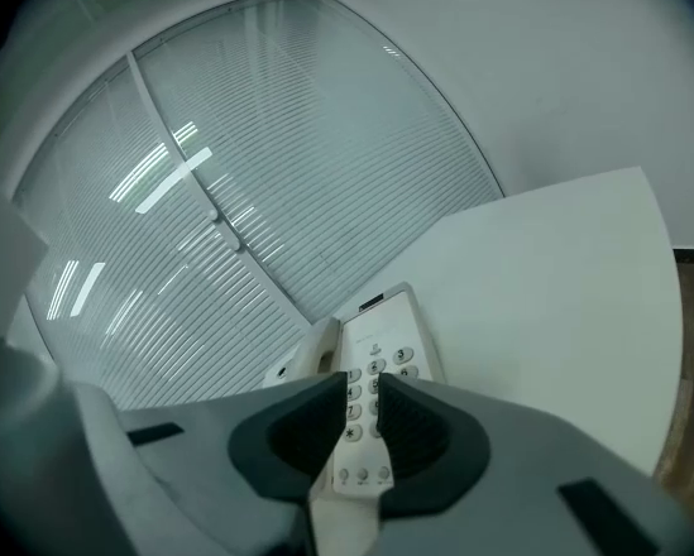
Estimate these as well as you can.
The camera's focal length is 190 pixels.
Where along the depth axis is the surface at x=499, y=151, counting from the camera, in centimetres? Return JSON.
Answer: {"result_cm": 62.8}
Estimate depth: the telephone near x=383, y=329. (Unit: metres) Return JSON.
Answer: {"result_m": 0.201}
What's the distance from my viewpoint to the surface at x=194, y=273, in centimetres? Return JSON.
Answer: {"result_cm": 47.1}
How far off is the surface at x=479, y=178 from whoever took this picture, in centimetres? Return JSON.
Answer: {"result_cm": 71.2}
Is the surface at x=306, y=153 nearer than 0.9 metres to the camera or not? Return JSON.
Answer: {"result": true}
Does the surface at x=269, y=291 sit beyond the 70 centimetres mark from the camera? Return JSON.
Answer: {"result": false}
